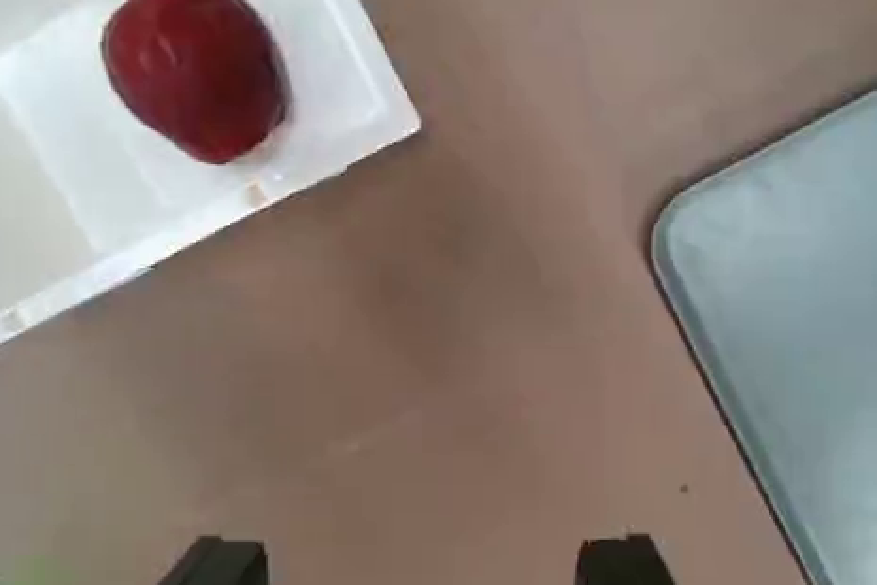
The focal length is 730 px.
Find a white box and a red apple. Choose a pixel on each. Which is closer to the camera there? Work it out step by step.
White box: at (21, 195), depth ≈ 39.7 cm
Red apple: at (193, 63), depth ≈ 32.3 cm
Comparison: 32.3 < 39.7
Closer: red apple
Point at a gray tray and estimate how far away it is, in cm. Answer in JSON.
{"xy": [868, 280], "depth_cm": 38.4}
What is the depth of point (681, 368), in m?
0.415
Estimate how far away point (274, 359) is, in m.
0.443
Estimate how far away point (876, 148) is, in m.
0.363
